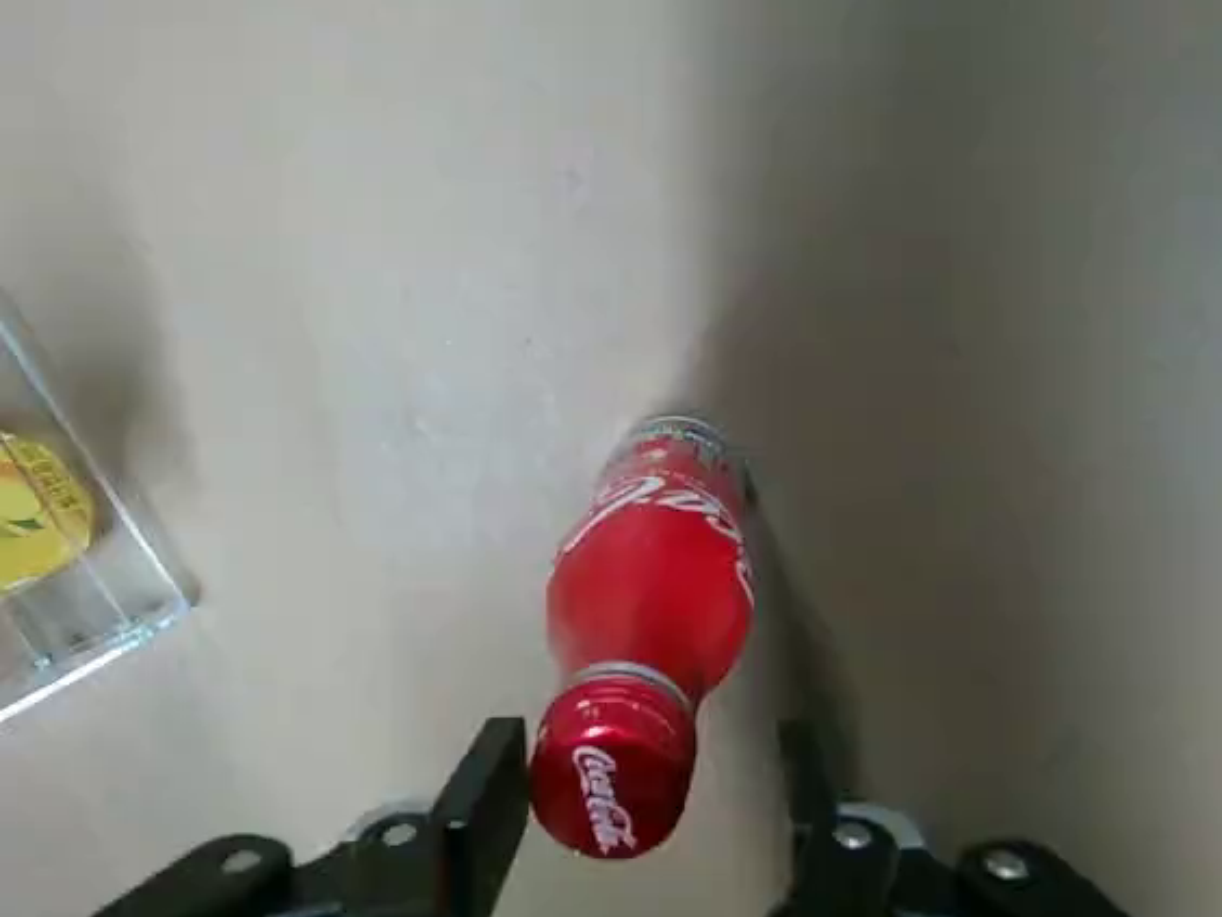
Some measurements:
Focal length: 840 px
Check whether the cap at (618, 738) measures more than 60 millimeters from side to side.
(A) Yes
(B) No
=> (B) No
